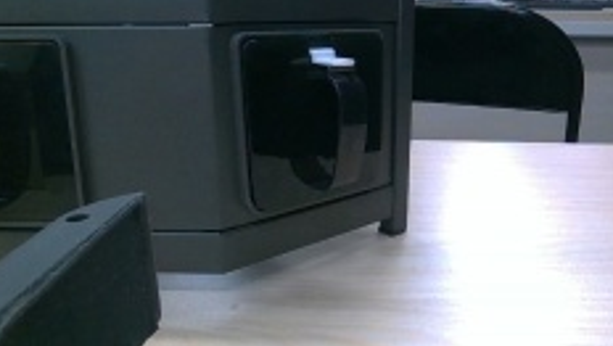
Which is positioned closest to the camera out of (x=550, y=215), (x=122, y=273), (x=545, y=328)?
(x=122, y=273)

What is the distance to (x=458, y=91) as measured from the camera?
99.5 cm

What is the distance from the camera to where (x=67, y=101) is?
0.230 meters

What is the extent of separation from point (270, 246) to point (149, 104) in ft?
0.248

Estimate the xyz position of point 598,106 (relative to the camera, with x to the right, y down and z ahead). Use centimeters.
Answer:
(81.2, -18.4, 151.3)

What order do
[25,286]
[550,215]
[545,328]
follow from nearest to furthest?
[25,286] < [545,328] < [550,215]

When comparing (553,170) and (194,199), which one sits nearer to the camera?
(194,199)

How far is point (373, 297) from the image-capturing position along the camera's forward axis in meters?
0.248

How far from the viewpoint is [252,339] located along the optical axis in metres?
0.220

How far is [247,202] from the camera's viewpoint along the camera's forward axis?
0.233 metres

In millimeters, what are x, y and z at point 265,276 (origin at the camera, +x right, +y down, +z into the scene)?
(-18, 49, 275)

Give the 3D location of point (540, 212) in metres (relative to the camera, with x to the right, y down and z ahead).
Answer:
(0.147, 0.025, 0.345)

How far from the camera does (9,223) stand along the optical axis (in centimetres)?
24.8

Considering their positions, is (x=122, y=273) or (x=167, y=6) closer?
(x=122, y=273)

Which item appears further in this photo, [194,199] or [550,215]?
[550,215]

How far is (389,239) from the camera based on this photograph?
0.314 metres

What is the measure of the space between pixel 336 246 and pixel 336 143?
0.096 metres

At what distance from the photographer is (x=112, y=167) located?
9.28 inches

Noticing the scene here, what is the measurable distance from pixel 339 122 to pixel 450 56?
0.804 metres

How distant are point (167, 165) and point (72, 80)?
4.7 centimetres

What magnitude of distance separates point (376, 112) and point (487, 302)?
0.097 meters

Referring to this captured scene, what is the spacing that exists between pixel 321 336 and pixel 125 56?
0.128 m

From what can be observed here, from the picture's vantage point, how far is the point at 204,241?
23.4 centimetres
